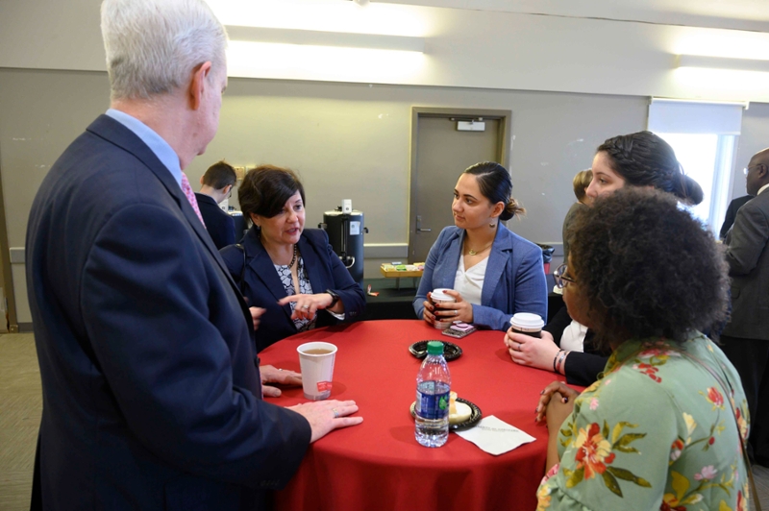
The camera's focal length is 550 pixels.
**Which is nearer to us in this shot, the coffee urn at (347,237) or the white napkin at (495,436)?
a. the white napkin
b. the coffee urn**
a

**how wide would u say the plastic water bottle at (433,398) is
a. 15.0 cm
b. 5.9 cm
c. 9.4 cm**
b

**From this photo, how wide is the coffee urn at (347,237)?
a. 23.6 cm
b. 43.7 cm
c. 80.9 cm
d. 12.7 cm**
a

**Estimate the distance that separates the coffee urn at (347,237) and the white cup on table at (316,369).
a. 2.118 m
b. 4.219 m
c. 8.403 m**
a

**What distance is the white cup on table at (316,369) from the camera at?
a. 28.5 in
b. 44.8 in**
b

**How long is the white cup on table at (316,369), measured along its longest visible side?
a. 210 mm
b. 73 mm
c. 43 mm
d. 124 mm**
d

